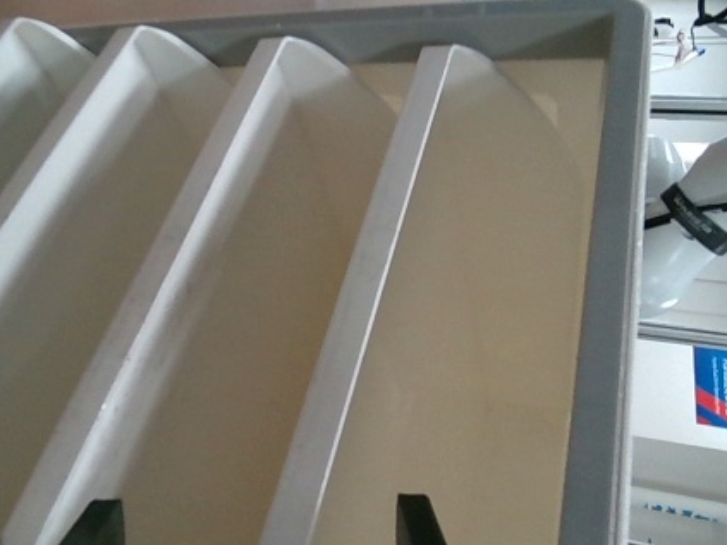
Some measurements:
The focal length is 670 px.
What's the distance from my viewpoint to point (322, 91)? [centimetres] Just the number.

24.1

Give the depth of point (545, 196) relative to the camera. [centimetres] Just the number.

23.0

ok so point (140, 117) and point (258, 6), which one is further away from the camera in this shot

point (258, 6)

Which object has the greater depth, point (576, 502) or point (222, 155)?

point (222, 155)

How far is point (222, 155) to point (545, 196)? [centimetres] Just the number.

10.9

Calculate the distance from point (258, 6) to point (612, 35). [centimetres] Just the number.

41.8

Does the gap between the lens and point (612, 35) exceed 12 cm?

Yes.

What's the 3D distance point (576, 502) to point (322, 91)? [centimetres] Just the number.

16.1

